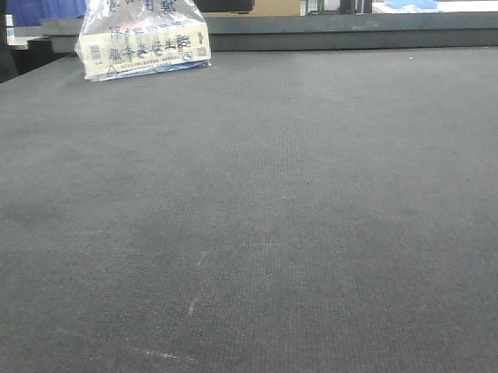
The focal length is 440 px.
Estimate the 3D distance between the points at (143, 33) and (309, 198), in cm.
59.3
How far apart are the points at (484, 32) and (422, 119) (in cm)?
56.5
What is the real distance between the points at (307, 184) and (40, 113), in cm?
45.0
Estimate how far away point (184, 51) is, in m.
0.865
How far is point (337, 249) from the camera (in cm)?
31.8
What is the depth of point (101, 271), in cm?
29.7
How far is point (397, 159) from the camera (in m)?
0.465
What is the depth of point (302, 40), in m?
1.037
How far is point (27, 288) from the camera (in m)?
0.283
